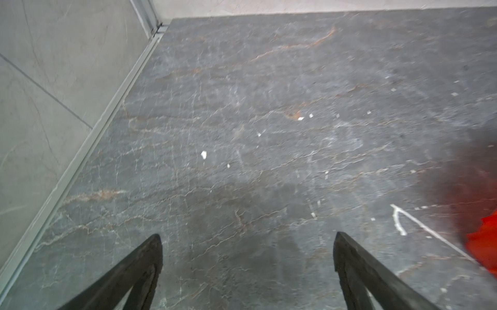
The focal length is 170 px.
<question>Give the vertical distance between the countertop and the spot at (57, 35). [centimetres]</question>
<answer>7.0</answer>
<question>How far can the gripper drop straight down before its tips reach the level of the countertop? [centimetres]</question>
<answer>7.2</answer>
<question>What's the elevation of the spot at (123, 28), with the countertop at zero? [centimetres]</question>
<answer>1.7</answer>
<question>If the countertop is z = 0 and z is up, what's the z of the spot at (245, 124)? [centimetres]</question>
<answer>0.0</answer>
